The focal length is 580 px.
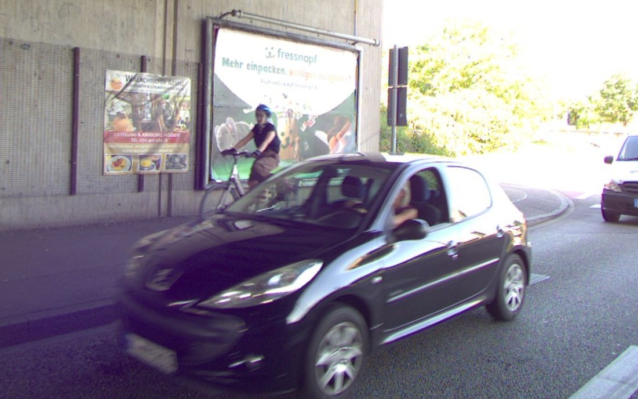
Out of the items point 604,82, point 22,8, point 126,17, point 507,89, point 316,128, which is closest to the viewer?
point 22,8

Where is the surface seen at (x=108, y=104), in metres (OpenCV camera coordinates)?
(-3.08, -1.32, 8.05)

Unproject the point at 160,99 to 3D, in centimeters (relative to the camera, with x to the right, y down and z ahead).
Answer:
(-246, -148, 861)

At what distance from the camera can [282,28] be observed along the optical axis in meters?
10.2

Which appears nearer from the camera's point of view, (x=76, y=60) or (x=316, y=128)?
(x=76, y=60)

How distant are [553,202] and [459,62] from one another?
1807 inches

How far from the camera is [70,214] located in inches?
308

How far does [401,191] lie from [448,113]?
155 ft

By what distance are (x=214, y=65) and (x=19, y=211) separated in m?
3.66

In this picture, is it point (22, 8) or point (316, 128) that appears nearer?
point (22, 8)

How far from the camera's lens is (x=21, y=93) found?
717 cm

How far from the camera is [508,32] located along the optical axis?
60619 mm

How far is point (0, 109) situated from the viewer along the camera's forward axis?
7.02 metres

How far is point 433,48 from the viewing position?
6109 cm

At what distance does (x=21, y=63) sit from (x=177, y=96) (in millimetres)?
2403

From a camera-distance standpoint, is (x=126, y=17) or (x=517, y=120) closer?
(x=126, y=17)

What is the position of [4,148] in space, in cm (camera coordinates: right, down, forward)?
(-411, -63, 712)

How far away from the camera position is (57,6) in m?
7.37

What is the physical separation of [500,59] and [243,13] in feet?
167

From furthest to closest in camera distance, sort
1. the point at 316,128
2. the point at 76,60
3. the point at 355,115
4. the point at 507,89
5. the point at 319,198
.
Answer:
the point at 507,89 > the point at 355,115 > the point at 316,128 > the point at 76,60 > the point at 319,198

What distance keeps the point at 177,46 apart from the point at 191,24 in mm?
445

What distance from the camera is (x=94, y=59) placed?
25.6 ft

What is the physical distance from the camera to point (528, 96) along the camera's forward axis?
59.4m
